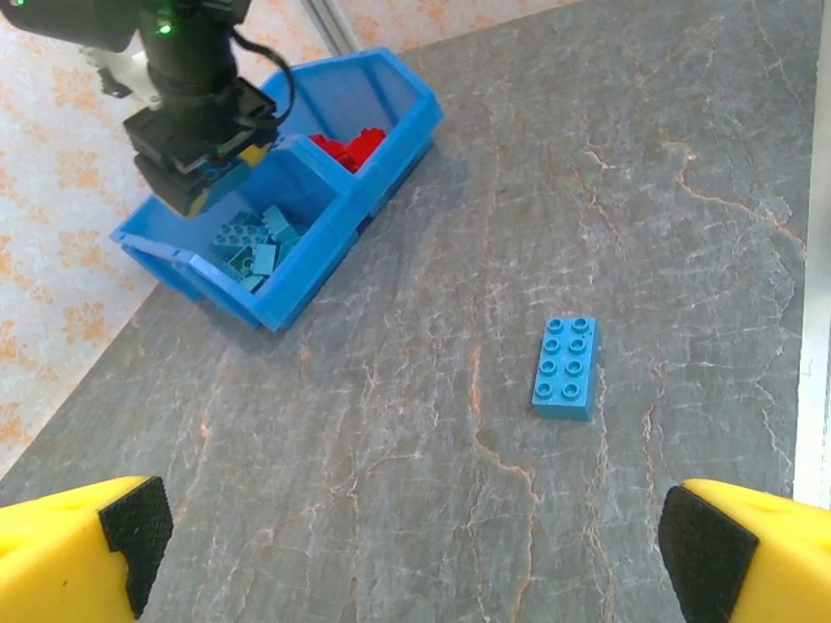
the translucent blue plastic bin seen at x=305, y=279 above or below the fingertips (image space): above
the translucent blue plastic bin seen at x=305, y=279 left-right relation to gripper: left
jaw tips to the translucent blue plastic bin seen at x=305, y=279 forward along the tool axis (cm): 37
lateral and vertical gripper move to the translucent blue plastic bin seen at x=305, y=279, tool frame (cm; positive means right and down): -10, 11
